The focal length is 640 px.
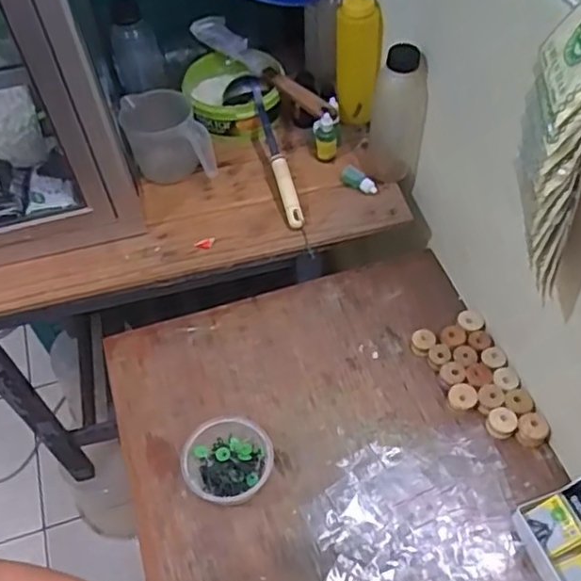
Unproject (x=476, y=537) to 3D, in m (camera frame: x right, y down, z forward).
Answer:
(0.204, 0.270, 0.688)

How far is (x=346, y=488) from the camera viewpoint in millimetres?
734

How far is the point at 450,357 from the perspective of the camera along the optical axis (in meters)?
0.828

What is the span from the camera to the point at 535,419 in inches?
30.01

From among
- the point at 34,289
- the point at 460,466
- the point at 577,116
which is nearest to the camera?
the point at 577,116

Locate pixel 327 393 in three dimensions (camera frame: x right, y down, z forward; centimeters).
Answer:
(4.7, 13.4, 82.4)

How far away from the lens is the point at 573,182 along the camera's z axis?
510mm

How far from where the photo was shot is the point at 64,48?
2.390 ft

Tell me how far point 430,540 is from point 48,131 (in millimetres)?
702

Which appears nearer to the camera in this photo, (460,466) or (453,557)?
(453,557)

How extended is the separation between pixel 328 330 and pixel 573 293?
339 mm

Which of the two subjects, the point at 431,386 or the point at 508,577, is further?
the point at 431,386

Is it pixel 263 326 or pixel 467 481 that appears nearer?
pixel 467 481

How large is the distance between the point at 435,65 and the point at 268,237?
310 millimetres

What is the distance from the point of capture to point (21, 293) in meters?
0.835

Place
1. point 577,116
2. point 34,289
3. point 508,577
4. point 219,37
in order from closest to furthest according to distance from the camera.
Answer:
point 577,116, point 508,577, point 34,289, point 219,37

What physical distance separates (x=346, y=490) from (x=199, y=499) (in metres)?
0.172

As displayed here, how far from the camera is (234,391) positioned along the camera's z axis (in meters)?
0.839

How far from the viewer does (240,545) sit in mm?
703

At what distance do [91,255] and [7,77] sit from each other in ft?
0.831

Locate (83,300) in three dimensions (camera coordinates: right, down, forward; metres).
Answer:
(-0.283, 0.015, 0.875)

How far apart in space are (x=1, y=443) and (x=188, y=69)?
3.502ft

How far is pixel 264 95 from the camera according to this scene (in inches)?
38.47
